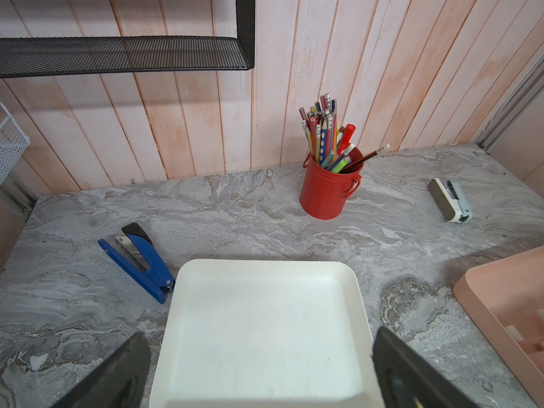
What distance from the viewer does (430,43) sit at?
0.475 meters

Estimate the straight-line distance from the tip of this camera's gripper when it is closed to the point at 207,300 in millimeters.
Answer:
277

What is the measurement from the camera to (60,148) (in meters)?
0.419

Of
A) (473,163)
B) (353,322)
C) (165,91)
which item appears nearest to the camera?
(353,322)

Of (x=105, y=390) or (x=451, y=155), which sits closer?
(x=105, y=390)

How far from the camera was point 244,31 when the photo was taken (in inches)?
10.84

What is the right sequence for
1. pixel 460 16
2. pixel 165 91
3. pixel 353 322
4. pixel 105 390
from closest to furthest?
pixel 105 390
pixel 353 322
pixel 165 91
pixel 460 16

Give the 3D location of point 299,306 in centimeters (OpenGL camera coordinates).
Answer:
(4.1, -14.7, -34.6)

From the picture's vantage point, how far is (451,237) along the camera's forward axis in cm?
45.8

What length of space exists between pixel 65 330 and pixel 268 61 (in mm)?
510

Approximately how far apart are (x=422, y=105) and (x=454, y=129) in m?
0.158

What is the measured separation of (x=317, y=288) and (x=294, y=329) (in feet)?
0.226

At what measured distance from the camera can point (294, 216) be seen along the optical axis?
0.458 metres

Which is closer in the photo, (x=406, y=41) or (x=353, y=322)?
(x=353, y=322)

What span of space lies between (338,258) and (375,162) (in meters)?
0.293

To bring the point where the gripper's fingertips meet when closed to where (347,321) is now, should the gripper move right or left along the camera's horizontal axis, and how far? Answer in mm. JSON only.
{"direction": "right", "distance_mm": 114}

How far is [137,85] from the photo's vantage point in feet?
1.275

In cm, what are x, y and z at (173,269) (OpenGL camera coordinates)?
(-16.4, -10.2, -37.0)

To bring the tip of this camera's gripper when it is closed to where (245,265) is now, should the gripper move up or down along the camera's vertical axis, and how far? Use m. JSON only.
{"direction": "down", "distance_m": 0.038}

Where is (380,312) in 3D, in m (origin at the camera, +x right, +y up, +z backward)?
(0.165, -0.157, -0.356)

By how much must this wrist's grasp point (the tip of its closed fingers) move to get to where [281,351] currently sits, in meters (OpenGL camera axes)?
(0.016, -0.135, -0.214)

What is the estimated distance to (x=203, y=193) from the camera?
0.479 metres

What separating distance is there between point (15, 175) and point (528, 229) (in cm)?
102.9

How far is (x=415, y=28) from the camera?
449 mm

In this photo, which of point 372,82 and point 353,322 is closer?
point 353,322

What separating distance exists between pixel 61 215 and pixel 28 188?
4.37 inches

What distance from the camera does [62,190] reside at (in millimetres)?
475
